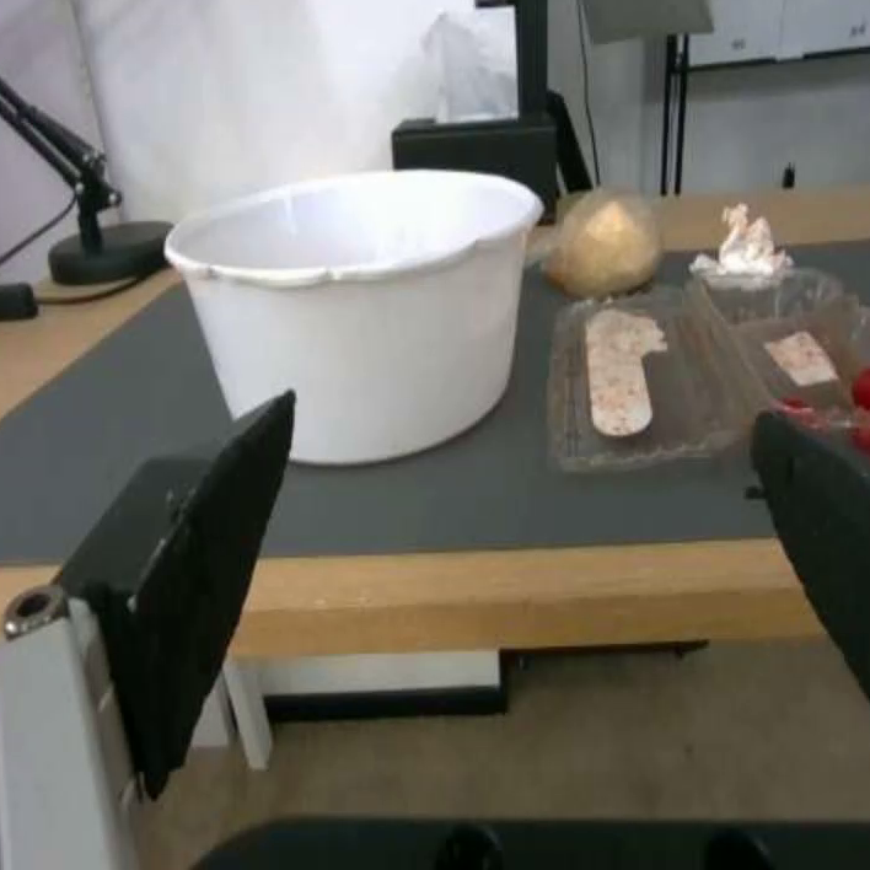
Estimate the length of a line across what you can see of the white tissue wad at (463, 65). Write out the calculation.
Real size ≈ 10.0 cm
Edge pixels: (434, 67), (515, 62)
Size in the image = √((515 - 434)² + (67 - 62)²) = 81 px
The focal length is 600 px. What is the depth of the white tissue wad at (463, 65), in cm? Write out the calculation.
Distance from the camera = focal length × real size / size in the image = 600 × 10.0 / 81 = 74.1 cm
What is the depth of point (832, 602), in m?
0.101
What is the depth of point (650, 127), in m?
3.048
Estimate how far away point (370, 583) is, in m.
0.271
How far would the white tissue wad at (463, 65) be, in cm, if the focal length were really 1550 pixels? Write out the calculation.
Distance from the camera = focal length × real size / size in the image = 1550 × 10.0 / 81 = 191.4 cm
